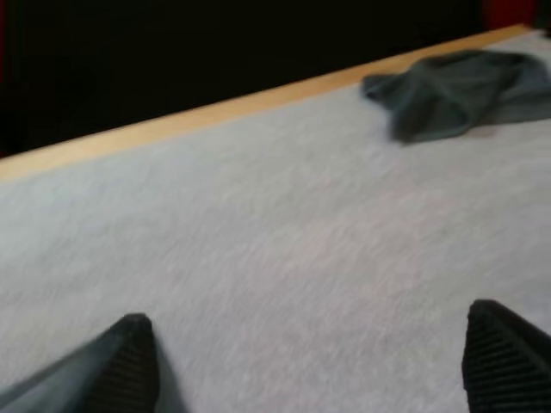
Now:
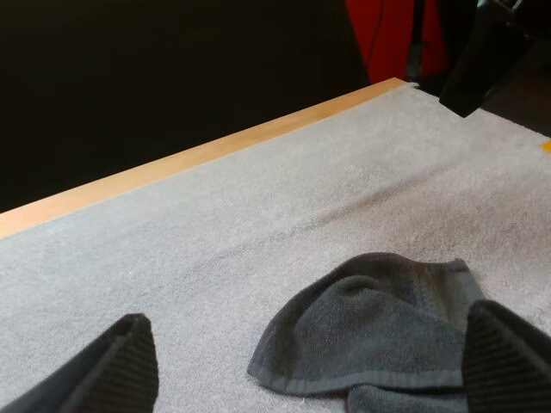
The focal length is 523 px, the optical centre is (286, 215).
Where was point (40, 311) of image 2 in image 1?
[142, 218]
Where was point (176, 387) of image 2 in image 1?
[261, 301]
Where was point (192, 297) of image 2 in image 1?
[283, 222]
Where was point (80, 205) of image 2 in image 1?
[185, 128]
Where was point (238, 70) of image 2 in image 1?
[347, 14]
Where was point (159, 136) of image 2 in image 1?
[262, 78]
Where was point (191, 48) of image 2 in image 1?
out of view
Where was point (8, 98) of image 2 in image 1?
[125, 28]
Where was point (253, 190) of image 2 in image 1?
[353, 127]
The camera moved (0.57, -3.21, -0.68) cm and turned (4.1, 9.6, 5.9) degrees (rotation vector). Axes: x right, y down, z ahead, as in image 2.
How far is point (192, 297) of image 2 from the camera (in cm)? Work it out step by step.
In image 1: (283, 222)
Lens distortion: small
Corrected for the turn = (283, 222) rotated by (-4.1, -9.6, -5.9) degrees = (197, 265)
Parallax in y = 265 - 297 = -32 px
Pixels from centre = 265 - 215 = 50 px
Depth = (focal length · move down - pixels from centre · move ahead) / parallax = (523 · (-3.21) - 50 · (-0.68)) / (-32) = (-1678.83 - (-34)) / (-32) = -1644.83 / (-32) = 51.4 cm
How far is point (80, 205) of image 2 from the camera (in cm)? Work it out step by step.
In image 1: (185, 128)
Lens distortion: small
Corrected for the turn = (185, 128) rotated by (-4.1, -9.6, -5.9) degrees = (85, 179)
Parallax in y = 179 - 205 = -26 px
Pixels from centre = 179 - 215 = -36 px
Depth = (focal length · move down - pixels from centre · move ahead) / parallax = (523 · (-3.21) - (-36) · (-0.68)) / (-26) = (-1678.83 - 24.48) / (-26) = -1703.31 / (-26) = 65.5 cm
